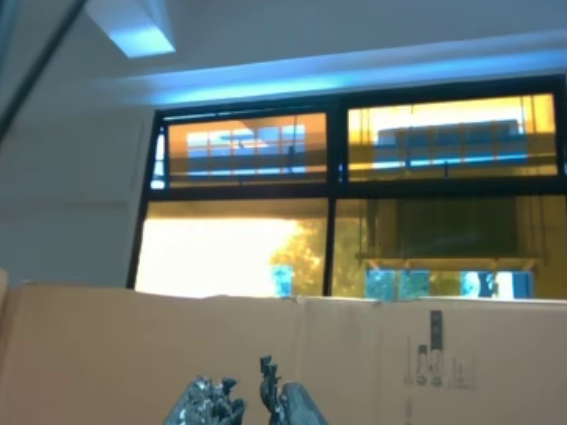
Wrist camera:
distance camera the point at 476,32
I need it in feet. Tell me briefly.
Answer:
Relative to the camera, the point at 476,32 sits at a depth of 7.7 ft.
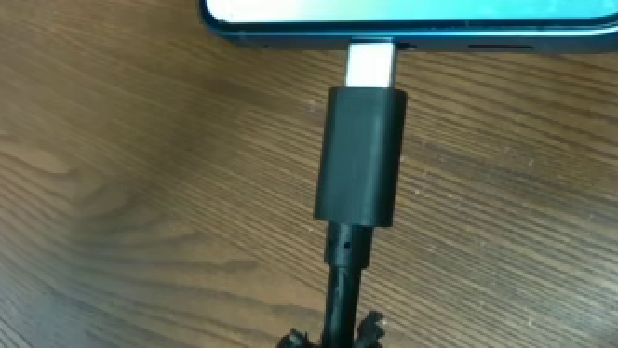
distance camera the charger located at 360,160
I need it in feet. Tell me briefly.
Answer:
Relative to the camera, the charger located at 360,160 sits at a depth of 0.3 ft.
